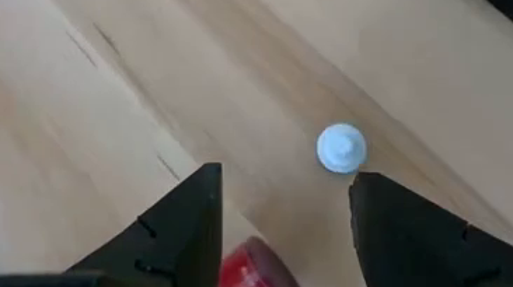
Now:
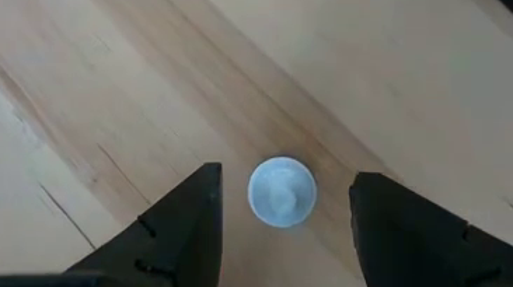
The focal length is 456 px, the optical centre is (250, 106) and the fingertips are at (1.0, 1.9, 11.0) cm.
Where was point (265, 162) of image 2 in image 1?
[329, 127]
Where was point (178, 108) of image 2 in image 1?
[259, 98]
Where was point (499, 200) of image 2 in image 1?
out of view
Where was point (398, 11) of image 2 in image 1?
[425, 26]
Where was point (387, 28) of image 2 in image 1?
[417, 38]
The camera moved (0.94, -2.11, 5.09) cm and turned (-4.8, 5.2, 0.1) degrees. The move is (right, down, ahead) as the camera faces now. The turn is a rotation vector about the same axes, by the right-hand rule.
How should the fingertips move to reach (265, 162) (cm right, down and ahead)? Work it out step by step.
Match in image 1: (329, 127)
Lens distortion: small
Without the rotation = (329, 127) rotated by (4.8, -5.2, -0.1) degrees = (287, 89)
Disparity in y = 89 - 162 = -73 px
Pixels from centre = 89 - 106 = -17 px
Depth = (focal length * move down - pixels from centre * move ahead) / disparity = (456 * (-2.11) - (-17) * 5.09) / (-73) = (-962.16 - (-86.53)) / (-73) = -875.63 / (-73) = 12.0 cm
Right of the camera = (x - centre x) * depth / focal length = (265 - 250) * 12.0 / 456 = 0.4 cm
Down from the camera = (y - centre y) * depth / focal length = (162 - 106) * 12.0 / 456 = 1.5 cm
From the fingertips = (right, down, depth) - fingertips = (0.4, 1.5, 12.0) - (1.0, 1.9, 11.0) = (-0.6, -0.4, 1.0) cm
Is that point where the fingertips would close? maybe
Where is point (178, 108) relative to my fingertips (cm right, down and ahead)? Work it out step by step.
Match in image 1: (259, 98)
Lens distortion: small
Without the rotation = (259, 98) rotated by (4.8, -5.2, -0.1) degrees = (217, 60)
Disparity in y = 60 - 108 = -48 px
Pixels from centre = 60 - 106 = -46 px
Depth = (focal length * move down - pixels from centre * move ahead) / disparity = (456 * (-2.11) - (-46) * 5.09) / (-48) = (-962.16 - (-234.14)) / (-48) = -728.02 / (-48) = 15.2 cm
Right of the camera = (x - centre x) * depth / focal length = (178 - 250) * 15.2 / 456 = -2.4 cm
Down from the camera = (y - centre y) * depth / focal length = (108 - 106) * 15.2 / 456 = 0.1 cm
From the fingertips = (right, down, depth) - fingertips = (-2.4, 0.1, 15.2) - (1.0, 1.9, 11.0) = (-3.4, -1.8, 4.2) cm
Is that point where the fingertips would close? no
